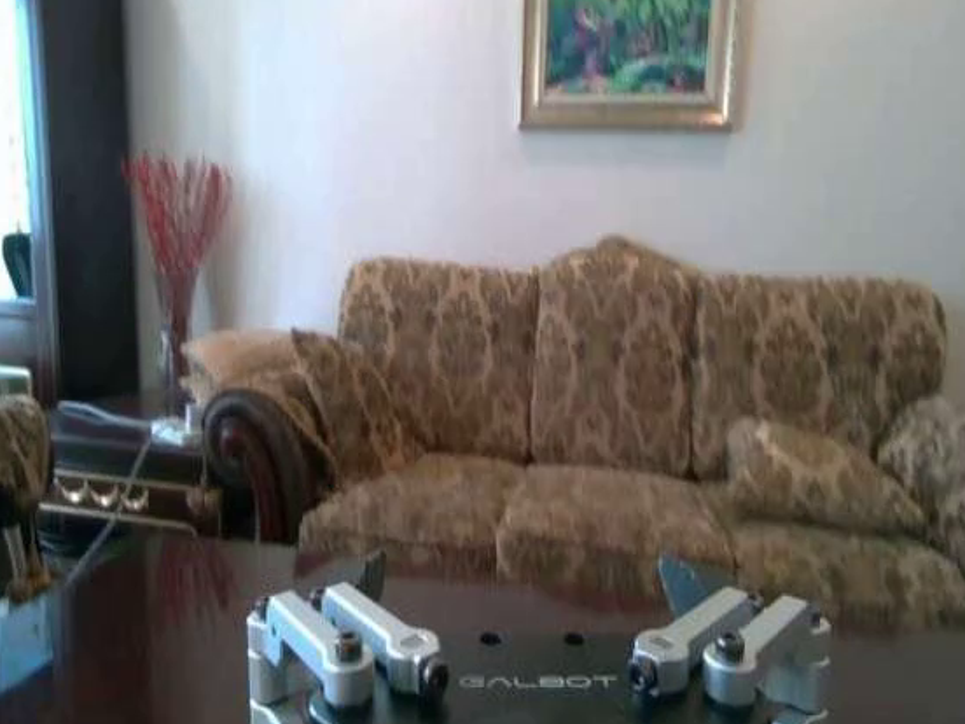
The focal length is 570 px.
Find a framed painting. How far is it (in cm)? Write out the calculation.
Position in the image: (630, 32)
Opposite edges: (525, 41), (736, 41)
Size in the image = 736 - 525 = 211 px
Real size ≈ 79.9 cm
Depth = focal length × real size / size in the image = 570 × 79.9 / 211 = 215.8 cm
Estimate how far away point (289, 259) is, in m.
2.556
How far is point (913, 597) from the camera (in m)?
1.251
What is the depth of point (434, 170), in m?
2.394
